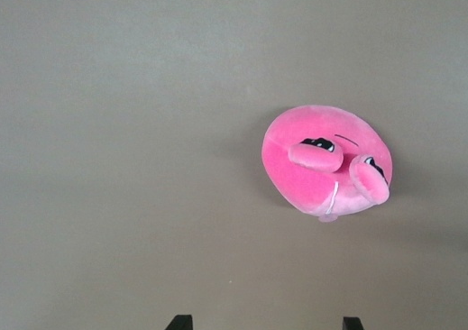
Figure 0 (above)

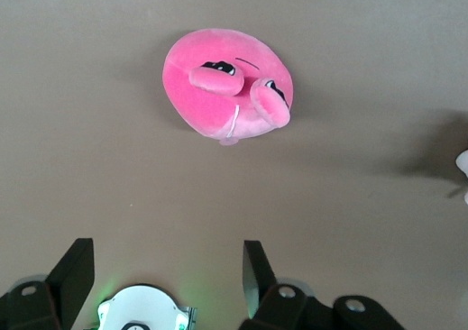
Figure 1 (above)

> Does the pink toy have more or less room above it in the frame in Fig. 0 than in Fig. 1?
more
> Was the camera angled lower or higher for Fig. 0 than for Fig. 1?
higher
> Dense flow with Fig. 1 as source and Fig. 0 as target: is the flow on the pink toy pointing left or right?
right
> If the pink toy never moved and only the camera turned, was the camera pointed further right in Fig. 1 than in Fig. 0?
yes
